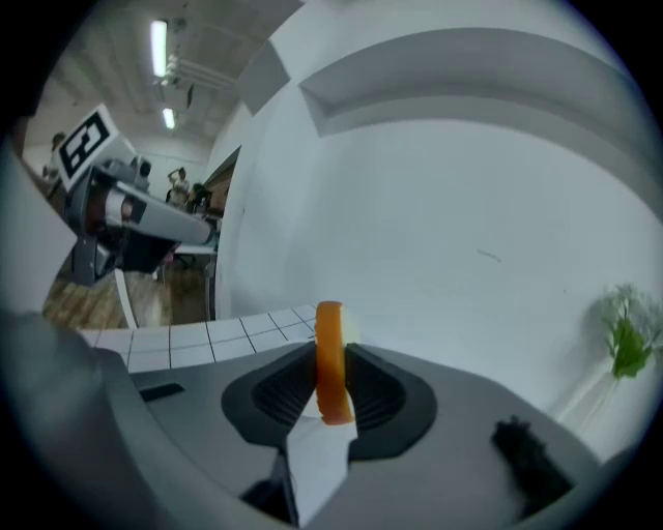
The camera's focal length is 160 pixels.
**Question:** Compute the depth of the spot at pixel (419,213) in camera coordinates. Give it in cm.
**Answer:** 29.6

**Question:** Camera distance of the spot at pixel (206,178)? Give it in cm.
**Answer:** 266.8

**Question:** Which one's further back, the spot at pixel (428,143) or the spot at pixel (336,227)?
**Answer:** spot at pixel (336,227)

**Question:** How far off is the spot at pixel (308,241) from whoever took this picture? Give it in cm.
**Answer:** 52.3

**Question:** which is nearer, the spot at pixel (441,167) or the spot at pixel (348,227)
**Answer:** spot at pixel (441,167)

